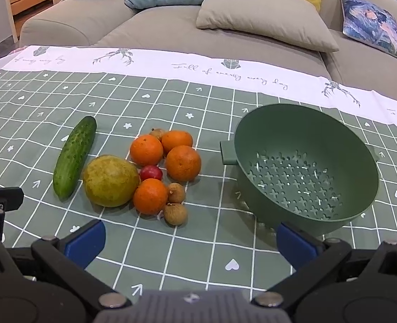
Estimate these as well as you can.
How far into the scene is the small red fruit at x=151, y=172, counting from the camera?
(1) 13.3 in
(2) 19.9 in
1
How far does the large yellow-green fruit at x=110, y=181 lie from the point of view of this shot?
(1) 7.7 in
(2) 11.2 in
2
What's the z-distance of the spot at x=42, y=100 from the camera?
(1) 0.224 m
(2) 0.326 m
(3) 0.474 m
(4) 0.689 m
3
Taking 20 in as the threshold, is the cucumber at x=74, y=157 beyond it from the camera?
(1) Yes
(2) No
2
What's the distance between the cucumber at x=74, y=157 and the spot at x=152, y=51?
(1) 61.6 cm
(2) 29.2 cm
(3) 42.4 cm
3
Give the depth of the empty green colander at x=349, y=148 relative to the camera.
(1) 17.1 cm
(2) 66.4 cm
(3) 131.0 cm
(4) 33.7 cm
4
